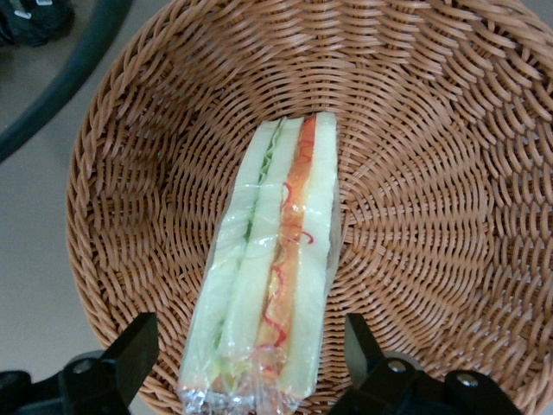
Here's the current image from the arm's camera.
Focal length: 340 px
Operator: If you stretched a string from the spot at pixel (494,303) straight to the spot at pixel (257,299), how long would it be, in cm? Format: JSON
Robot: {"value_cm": 16.2}
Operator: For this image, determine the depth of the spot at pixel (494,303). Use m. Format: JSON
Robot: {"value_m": 0.204}
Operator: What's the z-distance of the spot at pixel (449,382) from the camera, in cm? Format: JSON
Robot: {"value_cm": 9.7}
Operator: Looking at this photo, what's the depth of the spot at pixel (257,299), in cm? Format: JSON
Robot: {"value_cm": 12.7}
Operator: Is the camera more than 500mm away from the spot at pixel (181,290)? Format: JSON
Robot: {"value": false}
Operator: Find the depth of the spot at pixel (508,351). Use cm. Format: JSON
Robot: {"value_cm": 19.0}
